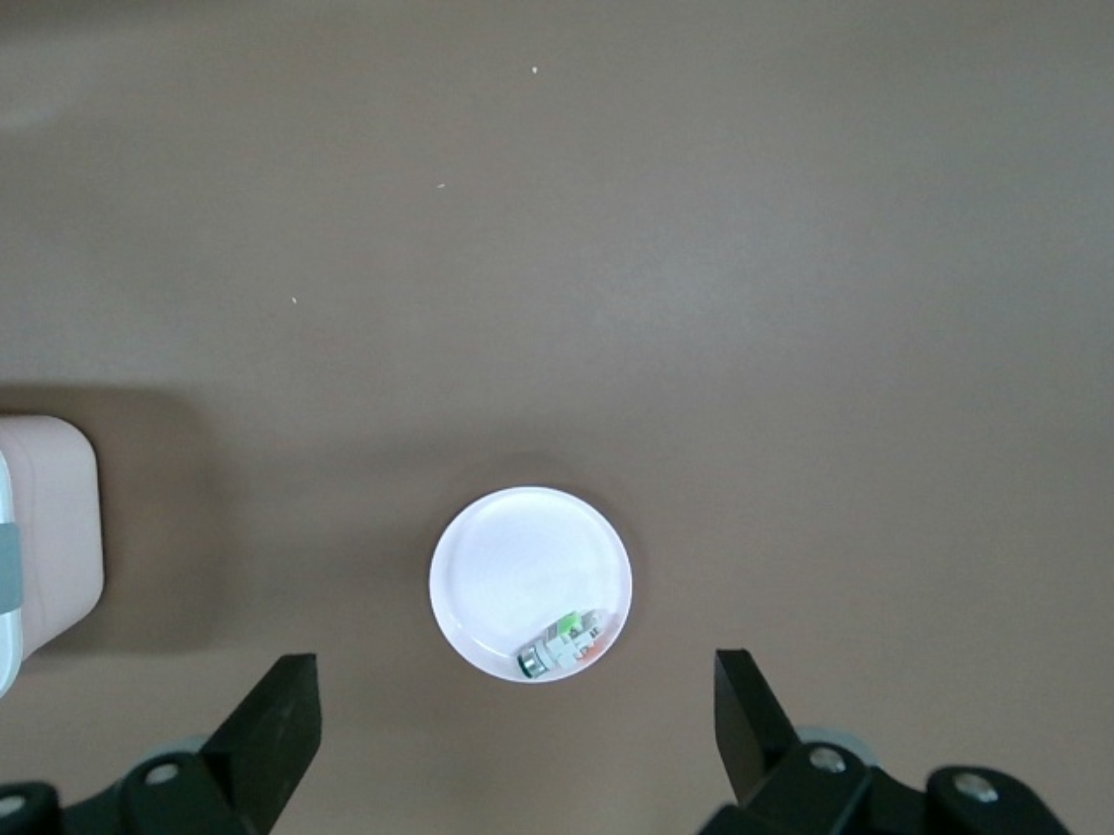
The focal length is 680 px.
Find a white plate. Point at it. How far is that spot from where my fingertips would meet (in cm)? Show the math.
Where the fingertips would meet: at (516, 665), depth: about 16.4 cm
White plate: at (531, 581), depth: about 62.7 cm
Forward = object depth - fingertip depth = 62.7 - 16.4 = 46.3 cm
Right of the fingertips: about -1.6 cm
Down from the fingertips: about 9.1 cm
Distance = sqrt(forward^2 + right^2 + down^2) = sqrt(46.3^2 + (-1.6)^2 + 9.1^2) = 47.2 cm
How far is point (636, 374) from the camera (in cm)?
61.0
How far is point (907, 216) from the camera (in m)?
0.592
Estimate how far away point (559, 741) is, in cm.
64.5
